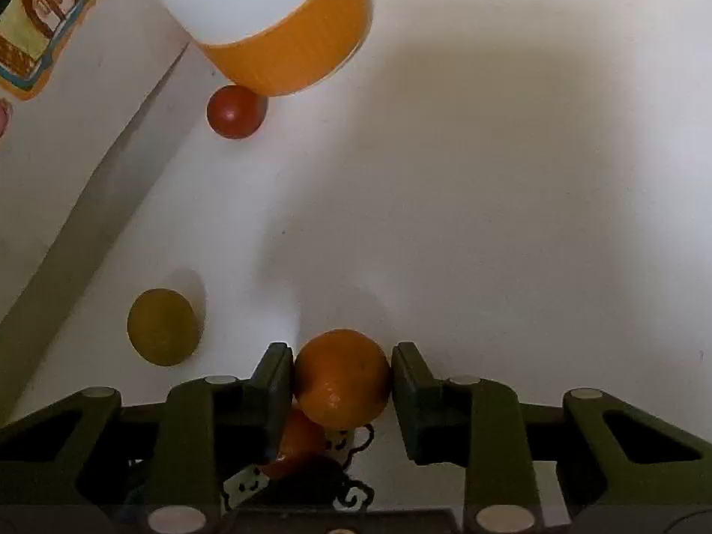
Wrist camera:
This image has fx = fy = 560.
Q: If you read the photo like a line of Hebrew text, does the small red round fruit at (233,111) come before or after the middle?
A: After.
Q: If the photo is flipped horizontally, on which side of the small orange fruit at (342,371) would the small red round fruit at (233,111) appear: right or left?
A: Right.
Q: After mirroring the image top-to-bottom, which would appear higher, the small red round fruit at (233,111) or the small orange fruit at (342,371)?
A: The small orange fruit.
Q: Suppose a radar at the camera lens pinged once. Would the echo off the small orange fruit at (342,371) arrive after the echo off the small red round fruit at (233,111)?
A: No.
